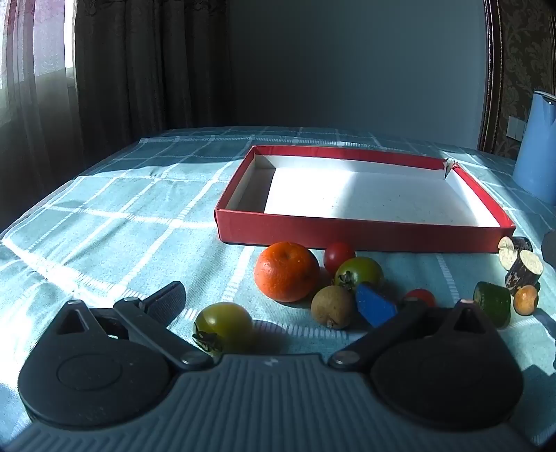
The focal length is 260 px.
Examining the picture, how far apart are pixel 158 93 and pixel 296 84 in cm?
64.6

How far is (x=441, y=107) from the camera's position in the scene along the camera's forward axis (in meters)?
0.88

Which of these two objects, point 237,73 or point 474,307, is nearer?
point 474,307

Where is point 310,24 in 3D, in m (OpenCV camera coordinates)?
(0.181, -0.914, 0.942)

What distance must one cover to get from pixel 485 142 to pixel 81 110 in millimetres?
1467

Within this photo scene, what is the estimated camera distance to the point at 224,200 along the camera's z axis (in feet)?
0.78

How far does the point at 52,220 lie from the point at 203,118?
1046mm

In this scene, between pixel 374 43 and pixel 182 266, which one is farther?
pixel 374 43

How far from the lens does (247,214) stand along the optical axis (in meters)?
0.21

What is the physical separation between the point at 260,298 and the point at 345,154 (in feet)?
0.87

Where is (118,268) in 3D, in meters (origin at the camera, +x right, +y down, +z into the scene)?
(-0.136, 0.043, 0.199)

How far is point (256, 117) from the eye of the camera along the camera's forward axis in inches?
50.80

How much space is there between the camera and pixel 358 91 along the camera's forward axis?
102.9cm

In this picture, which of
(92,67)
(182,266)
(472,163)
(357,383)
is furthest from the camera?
(92,67)

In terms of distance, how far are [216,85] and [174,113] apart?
0.36 m

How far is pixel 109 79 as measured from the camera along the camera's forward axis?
2.220 ft

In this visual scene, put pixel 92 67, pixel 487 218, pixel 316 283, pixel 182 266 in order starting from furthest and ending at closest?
pixel 92 67, pixel 487 218, pixel 182 266, pixel 316 283

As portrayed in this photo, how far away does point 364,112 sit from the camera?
3.499 feet

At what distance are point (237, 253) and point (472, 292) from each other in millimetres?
210

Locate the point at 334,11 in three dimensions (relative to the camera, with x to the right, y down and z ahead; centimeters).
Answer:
(28.8, -95.1, 86.5)

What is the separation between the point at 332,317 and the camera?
5.73 inches

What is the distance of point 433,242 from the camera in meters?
0.20
